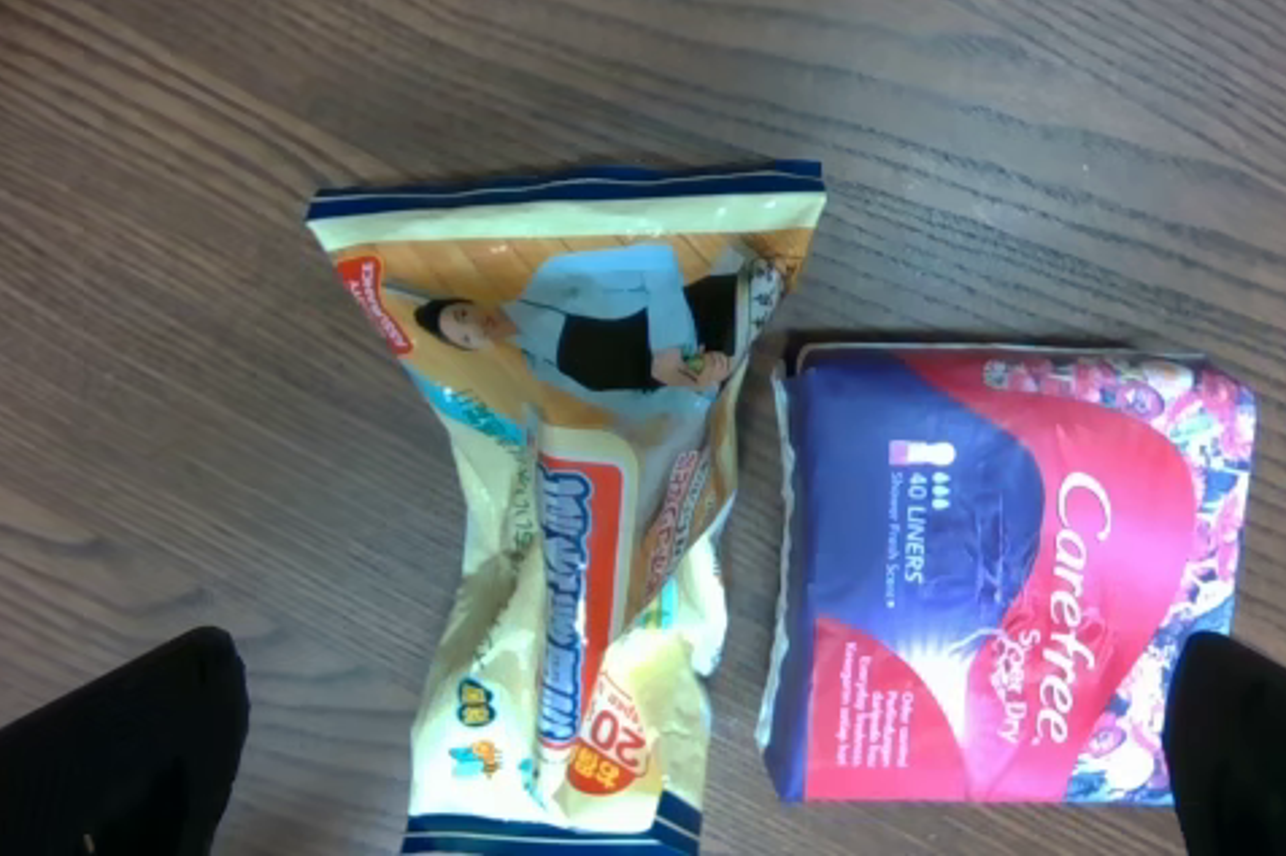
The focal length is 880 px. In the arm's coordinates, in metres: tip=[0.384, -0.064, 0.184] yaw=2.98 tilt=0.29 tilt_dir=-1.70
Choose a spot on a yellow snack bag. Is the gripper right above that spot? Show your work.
Yellow snack bag: at (582, 506)
Spot straight below the gripper: (693, 432)
Gap right in the image ~ -0.027 m
Gap up in the image ~ -0.017 m
Image right, in the arm's axes = (cos(yaw), sin(yaw)) = (cos(2.98), sin(2.98)) = (-0.987, 0.161)
Image up, in the arm's axes = (-sin(yaw), cos(yaw)) = (-0.161, -0.987)
Move = gap right * image right + gap up * image up = -0.027 * (-0.987, 0.161) + (-0.017) * (-0.161, -0.987) = (0.029, 0.012) m
Goal = tip + move = (0.384, -0.064) + (0.029, 0.012) = (0.413, -0.052) m
Length of the move = sqrt(0.029**2 + 0.012**2) = 0.031 m
Lined up (within 0.02 m)? 0.031 >= 0.02, so no
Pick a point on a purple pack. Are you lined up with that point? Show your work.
Purple pack: at (1011, 571)
Spot straight below the gripper: (693, 432)
Gap right in the image ~ 0.085 m
Gap up in the image ~ -0.041 m
Image right, in the arm's axes = (cos(yaw), sin(yaw)) = (cos(2.98), sin(2.98)) = (-0.987, 0.161)
Image up, in the arm's axes = (-sin(yaw), cos(yaw)) = (-0.161, -0.987)
Move = gap right * image right + gap up * image up = 0.085 * (-0.987, 0.161) + (-0.041) * (-0.161, -0.987) = (-0.077, 0.054) m
Goal = tip + move = (0.384, -0.064) + (-0.077, 0.054) = (0.307, -0.010) m
Length of the move = sqrt((-0.077)**2 + 0.054**2) = 0.094 m
Lined up (within 0.02 m)? 0.094 >= 0.02, so no
